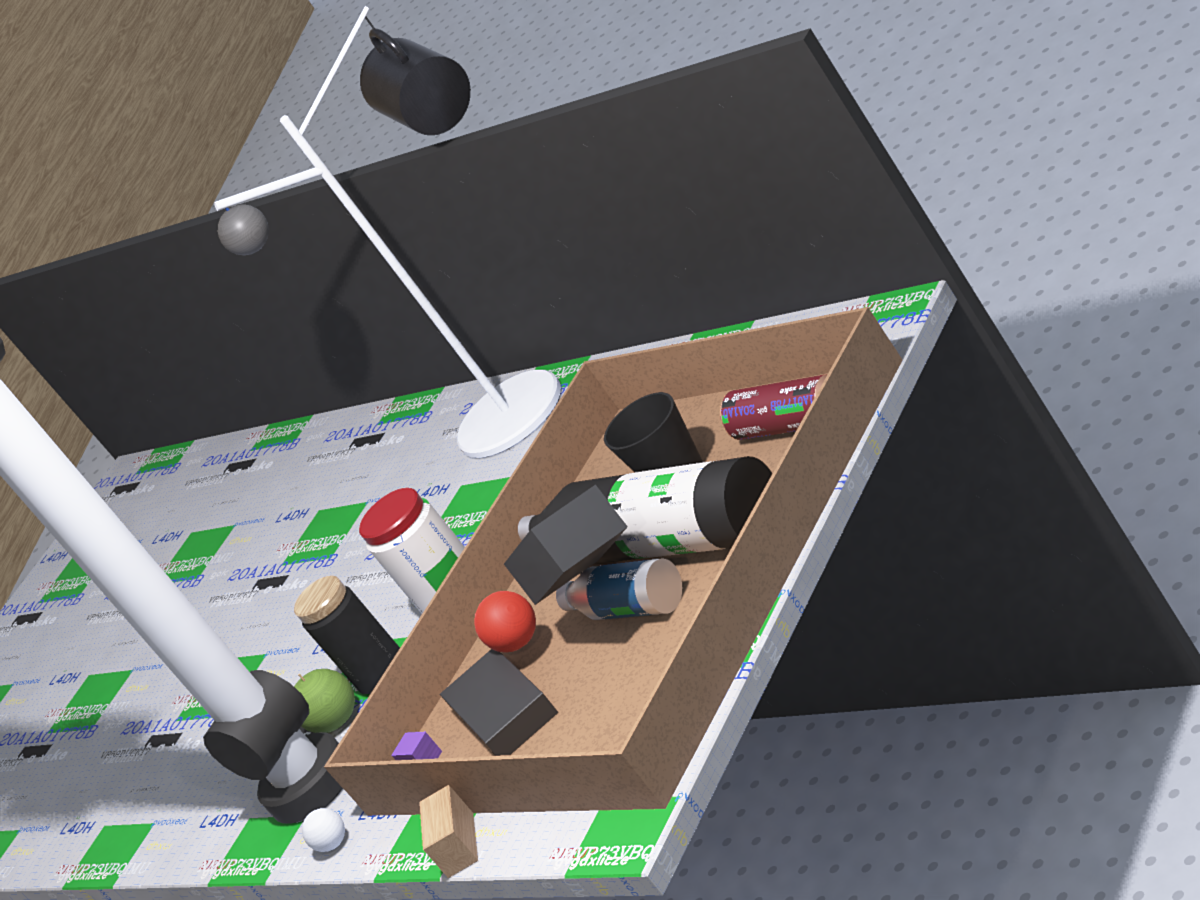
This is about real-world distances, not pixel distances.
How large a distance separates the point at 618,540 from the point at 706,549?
98 millimetres

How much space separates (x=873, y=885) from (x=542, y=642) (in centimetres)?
68.4

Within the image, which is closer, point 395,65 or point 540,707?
point 540,707

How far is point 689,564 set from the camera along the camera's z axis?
246.3 cm

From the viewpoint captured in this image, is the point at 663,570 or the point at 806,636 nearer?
the point at 663,570

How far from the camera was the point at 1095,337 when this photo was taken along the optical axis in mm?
3584

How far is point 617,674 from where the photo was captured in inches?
93.92

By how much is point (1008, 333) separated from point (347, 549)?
1.262 meters

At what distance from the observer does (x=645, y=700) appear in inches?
91.54

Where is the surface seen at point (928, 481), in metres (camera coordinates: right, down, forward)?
(0.384, 0.037, 2.851)

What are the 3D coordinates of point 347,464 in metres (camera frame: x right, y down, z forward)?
(-0.321, 0.018, 3.101)

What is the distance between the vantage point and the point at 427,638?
2.536m

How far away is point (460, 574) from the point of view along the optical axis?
2.581 meters

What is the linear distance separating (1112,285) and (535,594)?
1.550 metres

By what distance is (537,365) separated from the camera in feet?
9.853

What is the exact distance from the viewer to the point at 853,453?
2453mm

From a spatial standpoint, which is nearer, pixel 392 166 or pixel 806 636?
pixel 392 166
